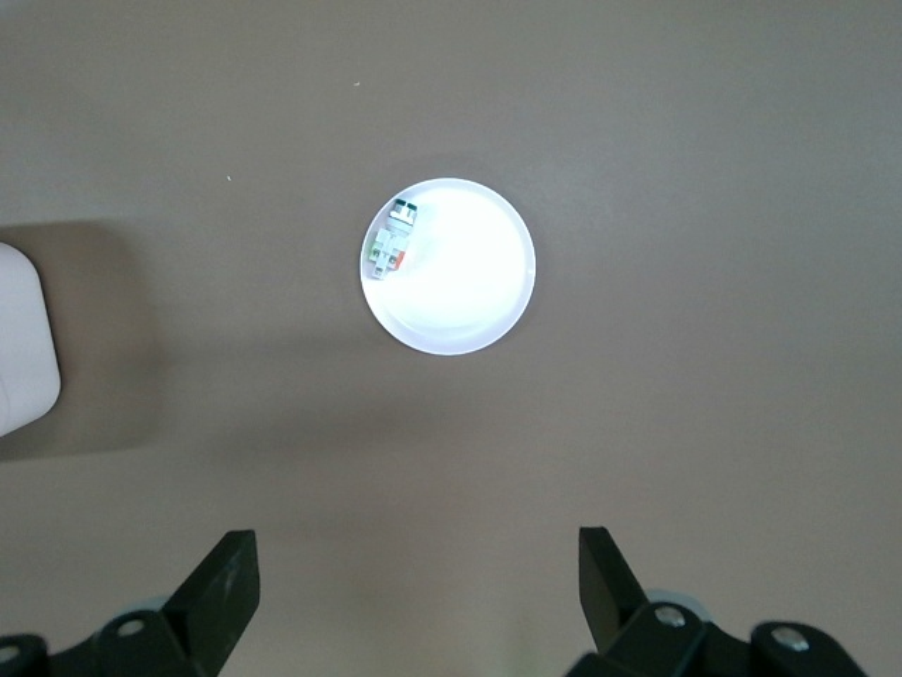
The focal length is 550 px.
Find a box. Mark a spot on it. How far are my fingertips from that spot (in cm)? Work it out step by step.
Where the fingertips would meet: pixel (418, 539), depth ≈ 16.4 cm
Box: pixel (27, 339), depth ≈ 54.6 cm
Ahead = object depth - fingertip depth = 54.6 - 16.4 = 38.2 cm
Right of the fingertips ≈ -42.1 cm
Down from the fingertips ≈ -6.1 cm
Distance = √(ahead² + right² + down²) = √(38.2² + (-42.1)² + (-6.1)²) = 57.2 cm
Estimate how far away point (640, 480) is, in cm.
63.0
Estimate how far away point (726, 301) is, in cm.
59.9
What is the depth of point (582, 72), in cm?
56.4
